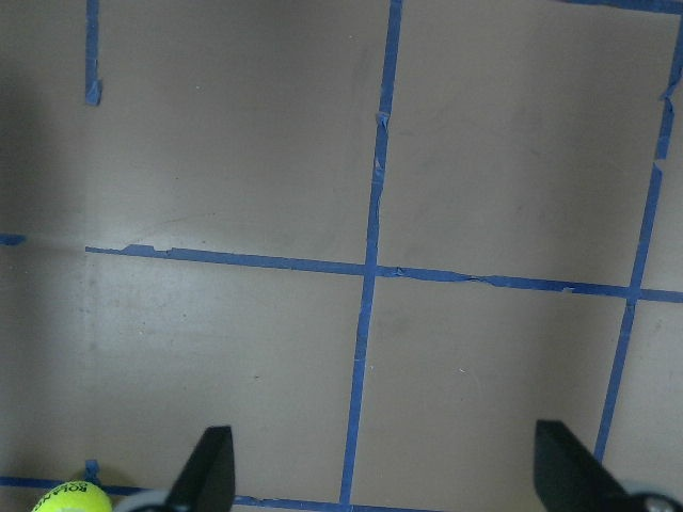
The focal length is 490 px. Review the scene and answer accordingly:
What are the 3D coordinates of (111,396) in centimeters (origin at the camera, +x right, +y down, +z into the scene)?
(-21.9, 13.3, 45.7)

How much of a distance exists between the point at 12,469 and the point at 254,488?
0.766 ft

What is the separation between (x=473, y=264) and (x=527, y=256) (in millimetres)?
48

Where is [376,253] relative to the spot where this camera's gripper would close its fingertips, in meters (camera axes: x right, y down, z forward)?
(0.014, -0.059, 0.274)

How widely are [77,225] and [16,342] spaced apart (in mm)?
127

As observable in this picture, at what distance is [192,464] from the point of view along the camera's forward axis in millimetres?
122

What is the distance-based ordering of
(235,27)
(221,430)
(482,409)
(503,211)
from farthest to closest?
(482,409) > (503,211) > (235,27) > (221,430)

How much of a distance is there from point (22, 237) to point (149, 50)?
0.645ft

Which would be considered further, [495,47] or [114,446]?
[114,446]

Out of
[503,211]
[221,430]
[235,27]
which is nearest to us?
[221,430]

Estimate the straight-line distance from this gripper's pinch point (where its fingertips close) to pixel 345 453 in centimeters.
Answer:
33.7

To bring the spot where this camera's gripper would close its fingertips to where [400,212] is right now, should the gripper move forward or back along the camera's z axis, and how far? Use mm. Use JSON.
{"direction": "forward", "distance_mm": 268}

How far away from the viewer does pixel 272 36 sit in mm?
399

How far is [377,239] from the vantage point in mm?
431

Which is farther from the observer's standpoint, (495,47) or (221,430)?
(495,47)

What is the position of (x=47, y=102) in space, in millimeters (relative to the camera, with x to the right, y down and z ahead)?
(-250, -125, 408)

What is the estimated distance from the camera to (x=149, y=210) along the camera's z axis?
1.394 feet

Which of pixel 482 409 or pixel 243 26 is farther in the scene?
pixel 482 409

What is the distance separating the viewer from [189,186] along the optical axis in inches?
16.59

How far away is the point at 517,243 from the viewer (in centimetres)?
43.3

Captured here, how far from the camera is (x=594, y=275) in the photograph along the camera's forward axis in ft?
1.442

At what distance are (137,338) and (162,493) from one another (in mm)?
158

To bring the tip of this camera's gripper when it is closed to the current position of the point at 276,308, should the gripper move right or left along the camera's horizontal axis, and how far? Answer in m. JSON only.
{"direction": "left", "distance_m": 0.074}

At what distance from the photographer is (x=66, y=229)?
428 millimetres

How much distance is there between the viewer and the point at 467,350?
0.451 meters

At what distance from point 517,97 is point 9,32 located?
419mm

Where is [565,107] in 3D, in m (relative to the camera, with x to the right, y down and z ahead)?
(0.182, -0.122, 0.412)
